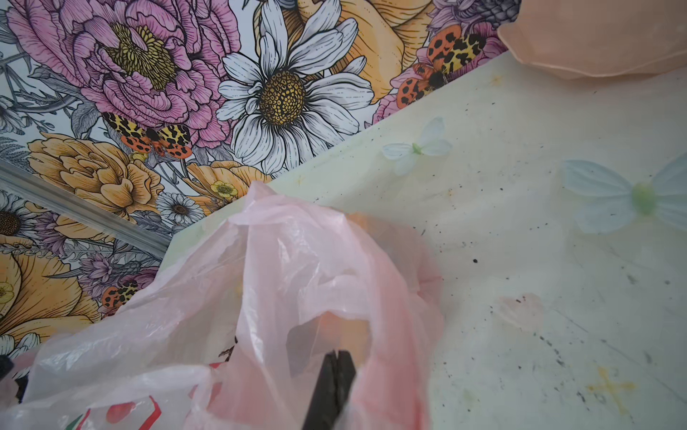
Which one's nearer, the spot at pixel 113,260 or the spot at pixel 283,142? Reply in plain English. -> It's the spot at pixel 283,142.
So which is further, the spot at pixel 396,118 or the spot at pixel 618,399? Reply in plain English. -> the spot at pixel 396,118
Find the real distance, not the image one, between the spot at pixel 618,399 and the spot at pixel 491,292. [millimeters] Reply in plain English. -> Around 98 millimetres, point to point.
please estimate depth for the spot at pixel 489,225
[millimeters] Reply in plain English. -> Maybe 269 millimetres.
